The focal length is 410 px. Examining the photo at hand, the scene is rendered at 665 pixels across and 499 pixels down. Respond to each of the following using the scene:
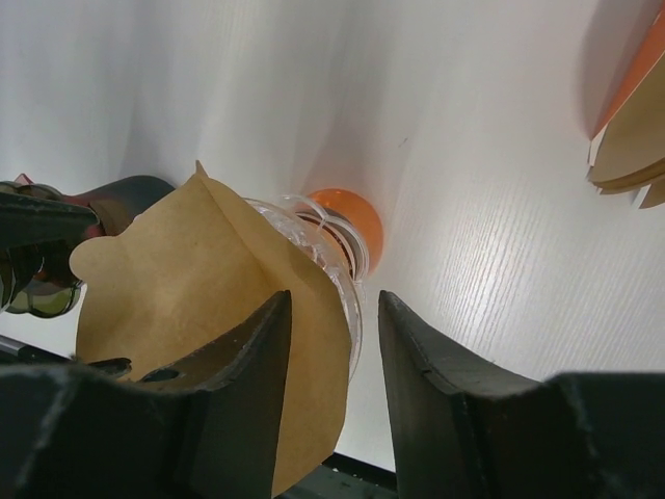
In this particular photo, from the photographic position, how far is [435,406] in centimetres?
6.1

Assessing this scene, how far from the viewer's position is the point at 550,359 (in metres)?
0.36

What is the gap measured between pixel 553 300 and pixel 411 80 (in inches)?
8.68

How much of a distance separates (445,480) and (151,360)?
11.7 cm

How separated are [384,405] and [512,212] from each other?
0.22 meters

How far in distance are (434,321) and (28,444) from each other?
0.36 meters

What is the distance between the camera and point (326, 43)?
33.7 centimetres

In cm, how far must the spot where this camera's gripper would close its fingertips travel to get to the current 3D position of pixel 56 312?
23.1

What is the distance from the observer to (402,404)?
3.69 inches

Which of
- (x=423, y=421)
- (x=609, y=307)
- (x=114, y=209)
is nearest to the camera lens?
(x=423, y=421)

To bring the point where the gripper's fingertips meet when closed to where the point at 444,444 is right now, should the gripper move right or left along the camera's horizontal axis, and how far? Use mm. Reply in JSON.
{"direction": "right", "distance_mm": 17}

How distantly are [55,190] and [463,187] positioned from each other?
0.31 metres

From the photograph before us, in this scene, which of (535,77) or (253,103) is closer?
(535,77)

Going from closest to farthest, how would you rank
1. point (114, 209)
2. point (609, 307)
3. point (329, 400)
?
1. point (329, 400)
2. point (114, 209)
3. point (609, 307)

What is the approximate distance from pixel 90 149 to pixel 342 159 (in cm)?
25.3

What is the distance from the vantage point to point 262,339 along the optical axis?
0.10 metres

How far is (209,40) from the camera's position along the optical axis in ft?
1.17

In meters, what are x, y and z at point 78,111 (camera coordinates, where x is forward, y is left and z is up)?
(0.393, 0.253, 0.137)

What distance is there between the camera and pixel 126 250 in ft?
0.45

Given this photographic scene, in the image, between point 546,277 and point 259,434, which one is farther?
point 546,277

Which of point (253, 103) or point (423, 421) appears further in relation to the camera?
point (253, 103)

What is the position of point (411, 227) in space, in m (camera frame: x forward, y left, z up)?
(0.355, -0.065, 0.022)

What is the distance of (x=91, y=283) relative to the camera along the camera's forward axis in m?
0.13

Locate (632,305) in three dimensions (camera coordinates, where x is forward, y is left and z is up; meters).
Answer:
(0.333, -0.245, -0.044)

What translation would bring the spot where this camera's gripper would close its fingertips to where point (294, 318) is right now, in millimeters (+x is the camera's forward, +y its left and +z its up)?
(-2, 14, -7)

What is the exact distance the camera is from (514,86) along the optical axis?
317 mm

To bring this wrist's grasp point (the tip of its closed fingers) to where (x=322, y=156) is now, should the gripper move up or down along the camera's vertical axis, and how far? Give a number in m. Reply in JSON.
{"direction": "up", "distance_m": 0.101}
